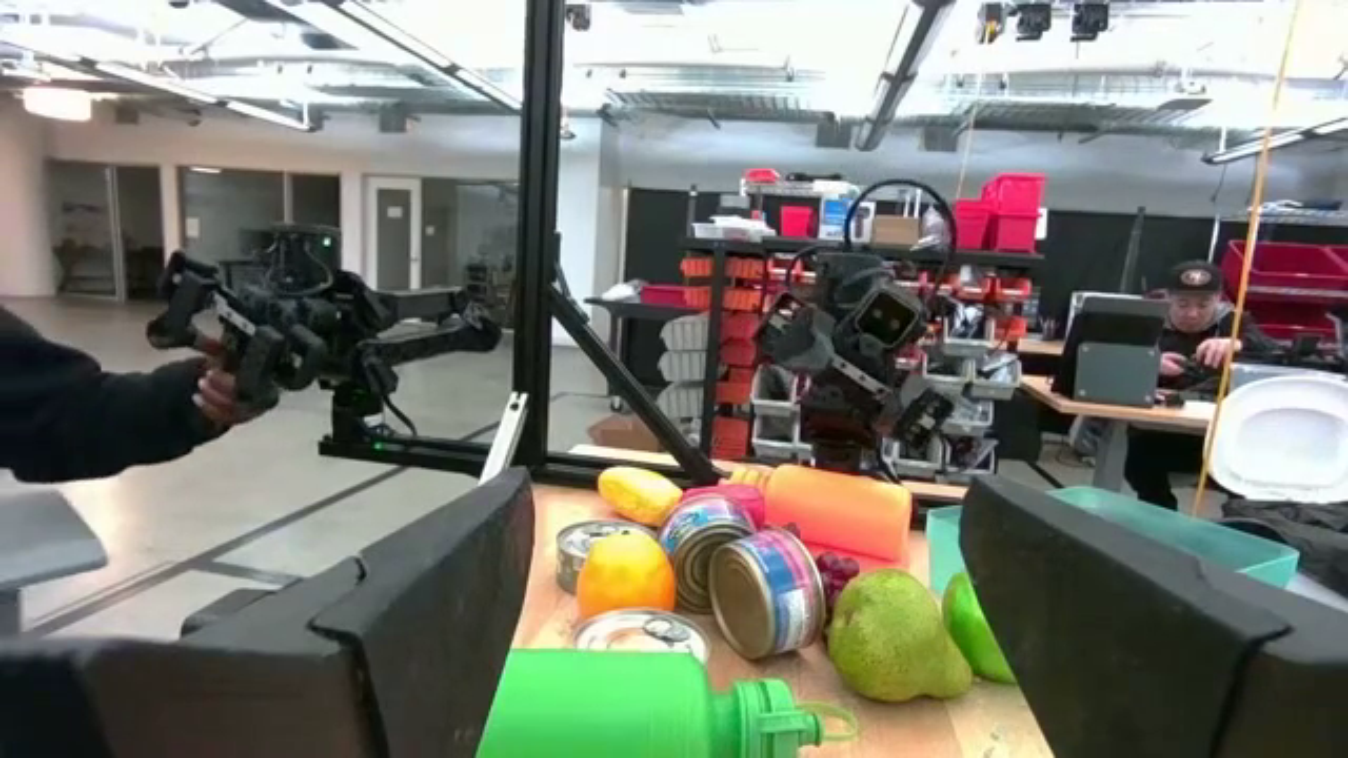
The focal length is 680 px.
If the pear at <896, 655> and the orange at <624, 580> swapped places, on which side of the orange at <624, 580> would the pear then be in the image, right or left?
left
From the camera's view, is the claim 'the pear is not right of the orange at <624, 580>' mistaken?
yes
